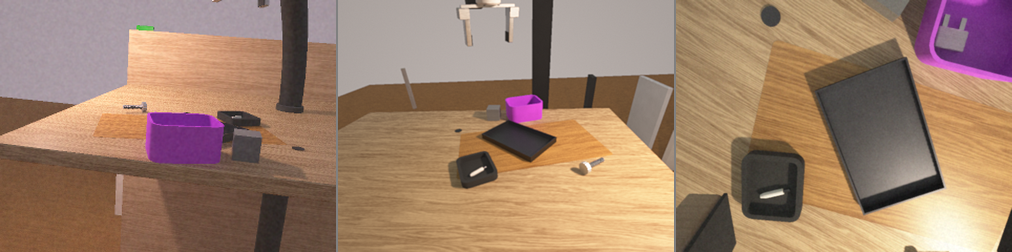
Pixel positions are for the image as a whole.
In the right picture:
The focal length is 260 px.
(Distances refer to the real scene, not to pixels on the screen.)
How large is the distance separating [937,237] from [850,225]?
5.51 inches

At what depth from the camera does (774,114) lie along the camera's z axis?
0.37 m

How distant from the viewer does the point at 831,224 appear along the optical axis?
41.6 cm

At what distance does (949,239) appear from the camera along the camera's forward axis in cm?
42.1

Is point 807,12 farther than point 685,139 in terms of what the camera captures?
No

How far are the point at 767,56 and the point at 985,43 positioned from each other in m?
0.29

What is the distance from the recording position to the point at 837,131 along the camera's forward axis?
1.232 feet

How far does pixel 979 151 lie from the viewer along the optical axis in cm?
38.5

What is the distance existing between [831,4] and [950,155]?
0.27 m

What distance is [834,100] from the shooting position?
0.36m

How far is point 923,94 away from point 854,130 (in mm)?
110

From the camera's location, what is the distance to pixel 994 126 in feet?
1.23

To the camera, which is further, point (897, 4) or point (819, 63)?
point (819, 63)

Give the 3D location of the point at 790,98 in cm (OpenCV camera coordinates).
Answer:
(-7.5, -3.9, 36.8)

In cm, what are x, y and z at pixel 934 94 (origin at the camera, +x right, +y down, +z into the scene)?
(12.7, -4.4, 36.5)

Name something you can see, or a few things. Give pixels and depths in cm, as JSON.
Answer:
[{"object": "coin", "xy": [770, 16], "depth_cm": 34.0}, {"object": "bin", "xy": [980, 40], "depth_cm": 34.5}, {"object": "tray", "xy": [882, 136], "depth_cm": 37.7}, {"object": "plug", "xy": [951, 36], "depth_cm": 32.7}]

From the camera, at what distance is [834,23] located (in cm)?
34.4

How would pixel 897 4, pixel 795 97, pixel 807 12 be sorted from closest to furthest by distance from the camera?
pixel 897 4, pixel 807 12, pixel 795 97
